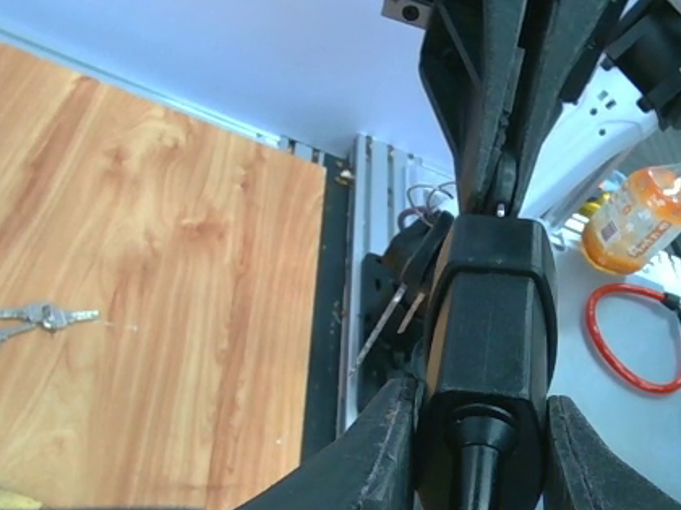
Distance of the surface at x=248, y=332 from the lens in m? Around 0.64 meters.
Estimate how far from the lens the surface at x=221, y=4 is. Measure in m. Roughly 0.82 meters from the viewpoint.
which is nearer, the surface at x=621, y=504 or the surface at x=603, y=261 Going with the surface at x=621, y=504.
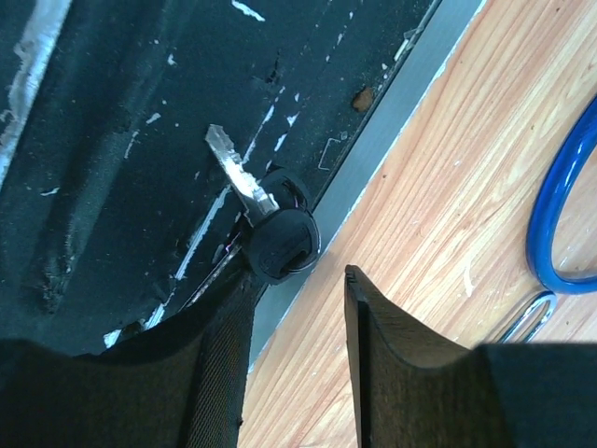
Distance of the surface at x=322, y=168 from the lens in m? Around 0.14 meters.
Estimate how far from the lens the surface at x=395, y=99 is. Measure in m. Roughly 0.14 meters from the viewpoint.
which is nearer, the surface at x=466, y=77 or the surface at x=35, y=148 Going with the surface at x=35, y=148.
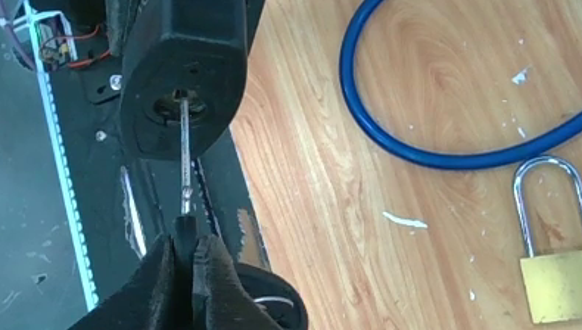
Distance of the surface at x=145, y=242 from the lens in m? Around 0.54 meters.
Estimate how far from the lens the surface at x=193, y=262 is. Measure in m. Roughly 0.12 meters from the viewpoint.
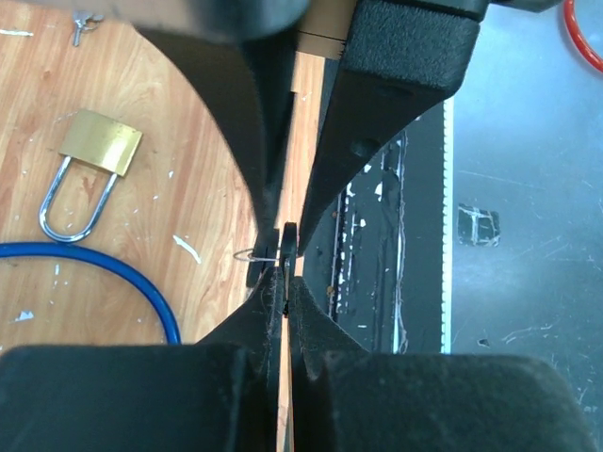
Distance of the surface at x=252, y=229 from the lens in m? Around 0.39 meters.
Estimate how far from the lens the surface at x=569, y=182 is. Measure in m. Roughly 0.53 meters from the viewpoint.
